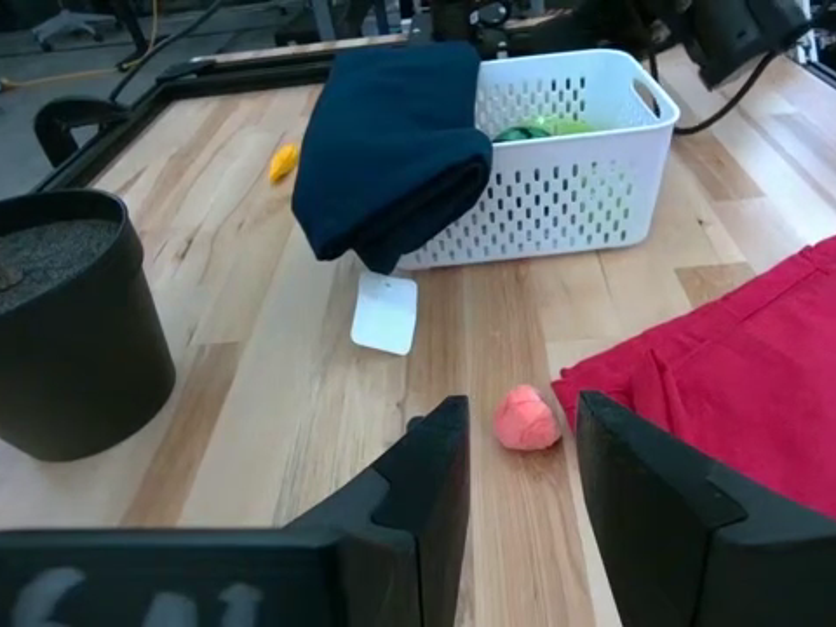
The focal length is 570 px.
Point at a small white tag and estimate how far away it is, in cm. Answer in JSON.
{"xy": [385, 312], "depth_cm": 32.6}
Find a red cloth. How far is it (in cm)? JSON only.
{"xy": [831, 375], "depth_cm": 26.6}
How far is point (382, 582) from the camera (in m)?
0.046
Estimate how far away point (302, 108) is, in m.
0.637
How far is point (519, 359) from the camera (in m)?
0.309
